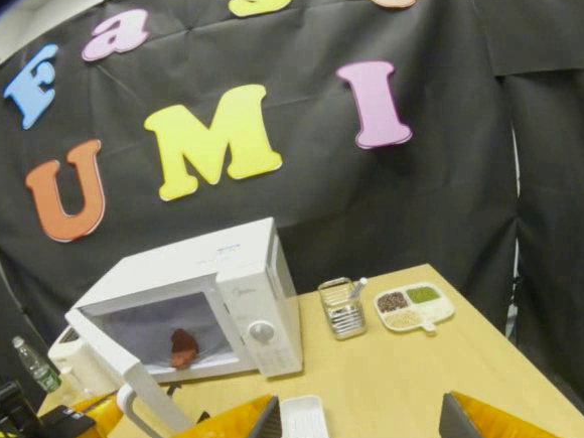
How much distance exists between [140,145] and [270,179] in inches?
16.40

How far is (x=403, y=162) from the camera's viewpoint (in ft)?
2.888

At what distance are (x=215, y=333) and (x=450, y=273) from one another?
0.749 m

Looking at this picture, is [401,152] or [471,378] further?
[401,152]

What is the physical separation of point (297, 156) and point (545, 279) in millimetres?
906

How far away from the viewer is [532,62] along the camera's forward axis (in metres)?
0.633

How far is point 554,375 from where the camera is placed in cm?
75.6

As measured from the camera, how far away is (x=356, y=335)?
600 mm

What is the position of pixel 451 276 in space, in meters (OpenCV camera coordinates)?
(0.516, 0.200, 0.934)

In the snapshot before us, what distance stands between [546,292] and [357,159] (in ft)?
2.608

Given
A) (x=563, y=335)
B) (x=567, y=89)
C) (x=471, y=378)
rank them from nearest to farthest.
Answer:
(x=471, y=378)
(x=567, y=89)
(x=563, y=335)

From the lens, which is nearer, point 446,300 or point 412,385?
point 412,385

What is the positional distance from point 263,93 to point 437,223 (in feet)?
2.228

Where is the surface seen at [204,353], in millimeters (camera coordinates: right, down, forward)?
(-189, 299, 585)

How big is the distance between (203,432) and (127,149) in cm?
93.9

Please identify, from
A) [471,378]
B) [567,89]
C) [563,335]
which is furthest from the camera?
[563,335]

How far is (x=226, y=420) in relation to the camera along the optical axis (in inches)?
4.14

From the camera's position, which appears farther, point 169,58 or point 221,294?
point 169,58

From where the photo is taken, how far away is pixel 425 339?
1.703 ft

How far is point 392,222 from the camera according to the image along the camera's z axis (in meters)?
0.912

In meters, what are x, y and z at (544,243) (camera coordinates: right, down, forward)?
(0.784, 0.050, 0.781)

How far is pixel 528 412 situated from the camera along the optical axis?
0.878 ft

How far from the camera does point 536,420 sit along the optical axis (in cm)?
24.7
